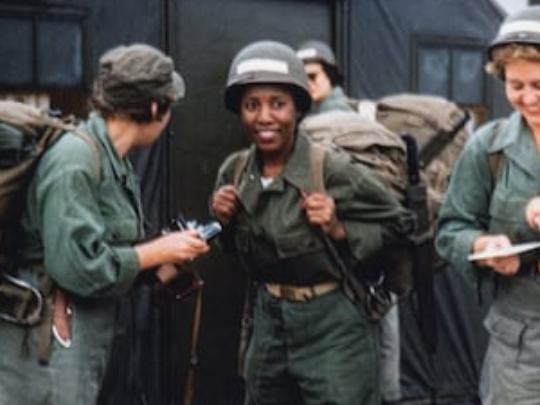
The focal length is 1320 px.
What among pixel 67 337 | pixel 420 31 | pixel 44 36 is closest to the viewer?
pixel 67 337

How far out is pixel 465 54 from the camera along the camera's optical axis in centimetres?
843

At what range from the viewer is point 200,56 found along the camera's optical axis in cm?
713

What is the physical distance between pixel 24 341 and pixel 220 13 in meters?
3.39

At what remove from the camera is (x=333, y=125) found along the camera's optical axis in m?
5.44

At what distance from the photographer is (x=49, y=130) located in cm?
431

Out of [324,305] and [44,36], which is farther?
[44,36]

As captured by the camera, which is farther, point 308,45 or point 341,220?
point 308,45

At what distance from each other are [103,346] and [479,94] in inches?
191

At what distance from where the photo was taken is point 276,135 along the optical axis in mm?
4587

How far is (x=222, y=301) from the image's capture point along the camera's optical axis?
23.8 feet

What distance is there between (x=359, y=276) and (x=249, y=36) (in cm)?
288

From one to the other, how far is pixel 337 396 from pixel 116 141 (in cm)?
115

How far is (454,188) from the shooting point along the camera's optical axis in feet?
14.6

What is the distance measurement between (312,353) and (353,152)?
1.03m

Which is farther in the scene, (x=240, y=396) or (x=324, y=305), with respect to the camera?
(x=240, y=396)

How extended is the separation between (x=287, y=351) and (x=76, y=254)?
931mm

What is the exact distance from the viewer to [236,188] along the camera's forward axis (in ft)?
15.6

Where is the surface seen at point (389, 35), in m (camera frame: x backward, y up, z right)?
(-8.03, 1.02, 0.73)

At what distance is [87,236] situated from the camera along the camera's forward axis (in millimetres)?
4043

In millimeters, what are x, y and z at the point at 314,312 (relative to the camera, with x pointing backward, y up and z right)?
(-4561, -379, 152)

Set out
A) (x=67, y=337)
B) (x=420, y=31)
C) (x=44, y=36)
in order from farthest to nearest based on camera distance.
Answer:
(x=420, y=31)
(x=44, y=36)
(x=67, y=337)

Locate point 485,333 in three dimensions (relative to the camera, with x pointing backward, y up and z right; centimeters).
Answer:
(-848, -85, 139)
